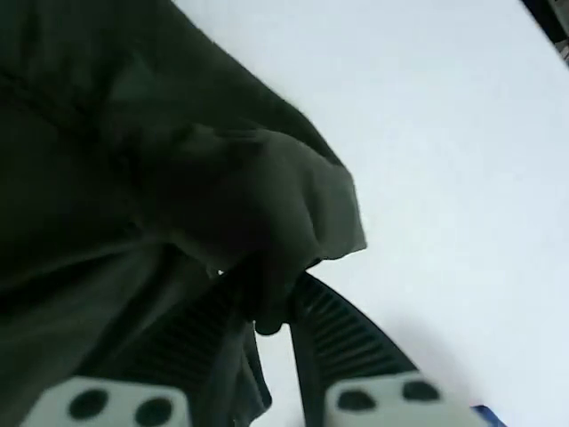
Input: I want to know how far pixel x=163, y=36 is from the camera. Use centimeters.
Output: About 17.9 centimeters
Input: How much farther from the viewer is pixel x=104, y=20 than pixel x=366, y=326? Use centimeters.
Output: About 6.9 centimeters
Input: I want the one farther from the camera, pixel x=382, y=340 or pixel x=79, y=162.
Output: Pixel x=79, y=162
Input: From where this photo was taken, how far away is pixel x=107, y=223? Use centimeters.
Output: About 16.8 centimeters
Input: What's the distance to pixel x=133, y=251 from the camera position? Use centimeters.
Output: About 17.4 centimeters
